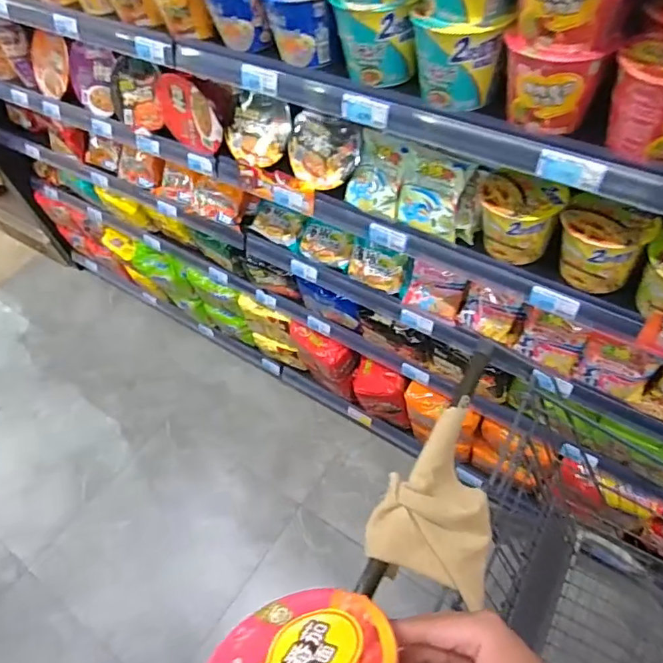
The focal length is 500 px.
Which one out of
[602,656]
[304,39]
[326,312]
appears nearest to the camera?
[304,39]

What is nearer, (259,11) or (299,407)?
(259,11)

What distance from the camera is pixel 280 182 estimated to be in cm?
106.9

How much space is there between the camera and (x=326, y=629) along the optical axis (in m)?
0.361

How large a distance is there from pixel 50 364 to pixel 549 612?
6.607 feet

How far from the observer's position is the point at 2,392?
2109 mm

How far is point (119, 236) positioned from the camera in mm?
1853

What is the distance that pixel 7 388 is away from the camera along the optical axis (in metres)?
2.113

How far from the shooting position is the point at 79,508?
1.719m

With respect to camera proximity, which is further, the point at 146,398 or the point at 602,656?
the point at 146,398

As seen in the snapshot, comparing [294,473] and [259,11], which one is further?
[294,473]

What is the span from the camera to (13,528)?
1.714 metres

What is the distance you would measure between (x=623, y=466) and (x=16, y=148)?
84.27 inches

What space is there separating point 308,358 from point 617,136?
1.162 m

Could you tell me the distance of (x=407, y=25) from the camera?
69.1 centimetres

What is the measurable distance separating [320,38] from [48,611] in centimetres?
168.3

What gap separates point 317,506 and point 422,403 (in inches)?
21.65

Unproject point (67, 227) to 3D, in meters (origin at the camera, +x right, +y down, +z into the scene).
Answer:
(-1.048, -0.416, 2.111)

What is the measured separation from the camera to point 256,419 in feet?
5.952

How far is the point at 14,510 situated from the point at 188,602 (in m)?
0.726

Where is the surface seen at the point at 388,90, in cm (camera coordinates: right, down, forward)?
(8.7, -36.2, 75.5)

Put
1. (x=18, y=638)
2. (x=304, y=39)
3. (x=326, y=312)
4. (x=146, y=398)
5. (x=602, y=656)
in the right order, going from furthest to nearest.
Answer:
(x=146, y=398) > (x=18, y=638) > (x=326, y=312) > (x=602, y=656) > (x=304, y=39)

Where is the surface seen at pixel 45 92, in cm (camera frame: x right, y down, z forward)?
(-77.3, -65.2, 144.4)
